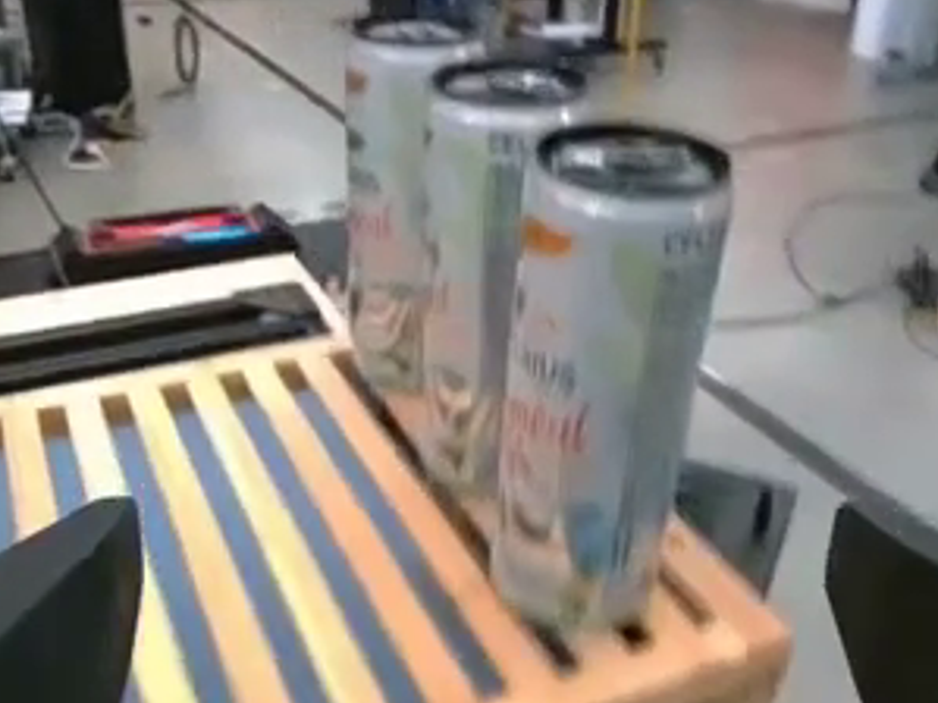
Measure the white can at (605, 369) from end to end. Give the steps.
Actual size ≈ 15.7 cm
Edges: (574, 624), (636, 126)
Size in pixels = sqrt((636 - 574)^2 + (624 - 126)^2) = 502 px
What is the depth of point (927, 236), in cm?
321.1
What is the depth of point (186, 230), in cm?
217.5
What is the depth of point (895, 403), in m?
2.373
